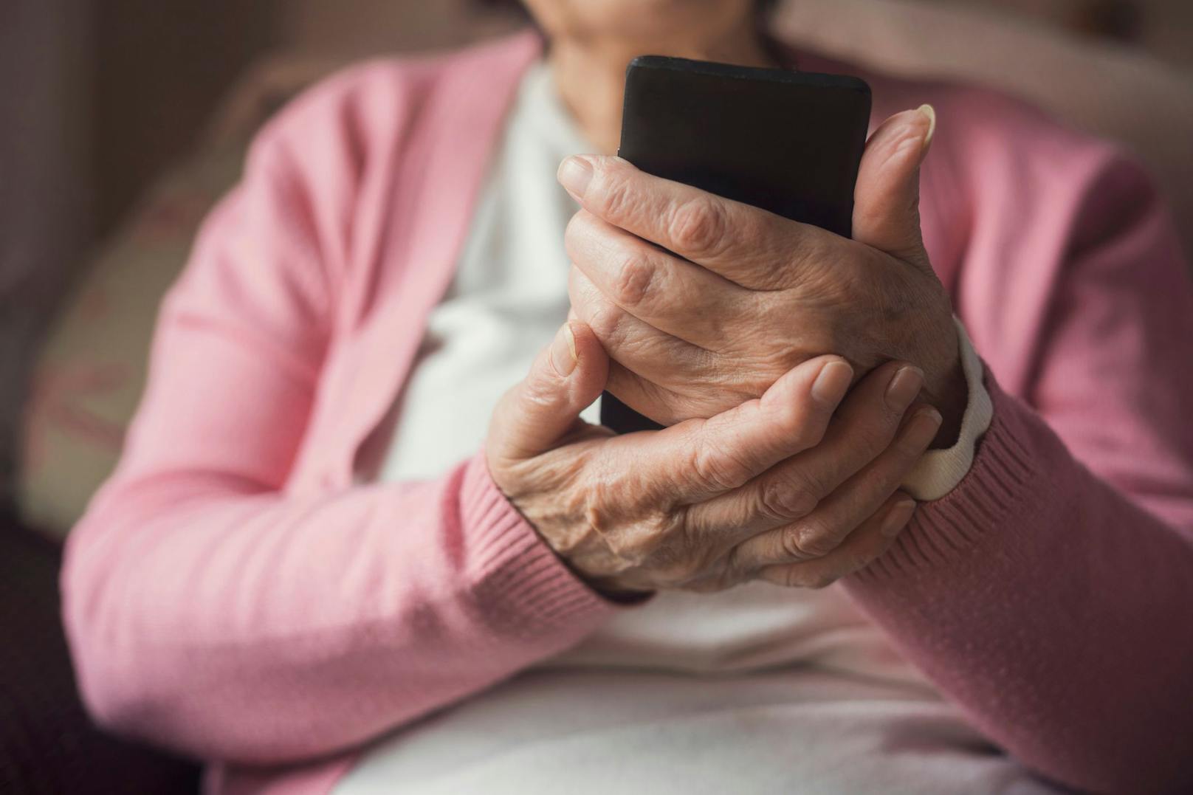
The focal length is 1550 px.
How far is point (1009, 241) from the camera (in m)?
0.632
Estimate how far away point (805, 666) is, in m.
0.614
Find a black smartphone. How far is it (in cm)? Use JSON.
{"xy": [747, 145], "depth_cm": 44.3}
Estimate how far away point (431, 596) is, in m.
0.542
